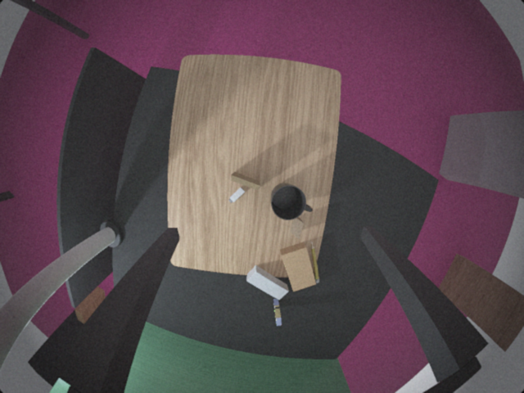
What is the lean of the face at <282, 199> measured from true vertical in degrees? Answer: 90°
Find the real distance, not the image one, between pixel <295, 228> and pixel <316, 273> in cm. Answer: 17 centimetres
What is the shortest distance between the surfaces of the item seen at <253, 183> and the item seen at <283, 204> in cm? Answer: 3 centimetres
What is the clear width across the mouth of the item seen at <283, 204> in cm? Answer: 7 centimetres
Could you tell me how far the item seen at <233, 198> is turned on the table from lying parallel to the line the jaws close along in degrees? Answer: 43°
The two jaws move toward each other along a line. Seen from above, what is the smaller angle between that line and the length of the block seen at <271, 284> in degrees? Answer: 38°
